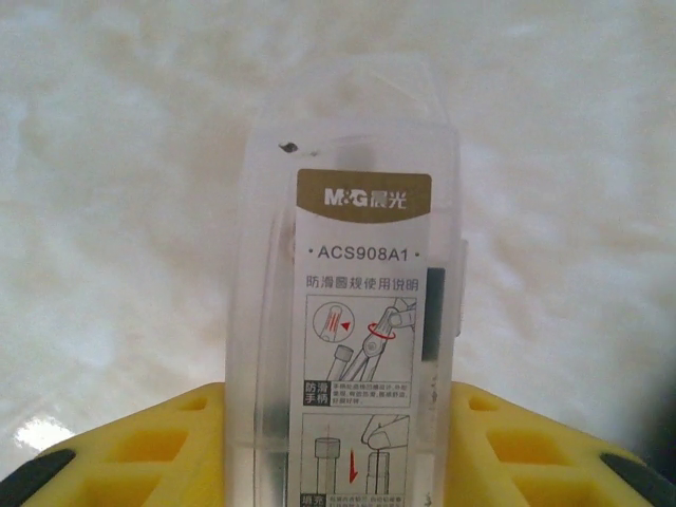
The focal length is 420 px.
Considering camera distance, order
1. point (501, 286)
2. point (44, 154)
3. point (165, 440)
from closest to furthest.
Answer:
point (165, 440) < point (44, 154) < point (501, 286)

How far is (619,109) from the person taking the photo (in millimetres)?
208

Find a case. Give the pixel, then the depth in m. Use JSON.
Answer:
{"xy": [360, 252], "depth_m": 0.072}

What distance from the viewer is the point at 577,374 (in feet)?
0.651

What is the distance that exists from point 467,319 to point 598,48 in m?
0.153

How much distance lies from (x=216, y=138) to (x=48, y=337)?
9.3 centimetres

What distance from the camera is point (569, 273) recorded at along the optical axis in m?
0.199

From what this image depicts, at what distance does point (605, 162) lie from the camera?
0.205m

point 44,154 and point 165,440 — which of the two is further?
point 44,154

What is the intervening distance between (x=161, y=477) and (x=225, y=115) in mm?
134

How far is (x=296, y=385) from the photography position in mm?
75

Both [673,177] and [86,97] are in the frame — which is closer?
[86,97]

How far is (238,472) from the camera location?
8.0 centimetres

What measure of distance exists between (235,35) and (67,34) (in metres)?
0.059

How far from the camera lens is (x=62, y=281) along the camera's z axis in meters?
0.145

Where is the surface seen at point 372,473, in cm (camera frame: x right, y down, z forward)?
(0.8, 4.0, 7.7)

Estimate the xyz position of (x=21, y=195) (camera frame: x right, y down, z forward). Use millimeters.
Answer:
(-107, -21, 142)

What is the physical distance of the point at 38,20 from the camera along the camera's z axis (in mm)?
144
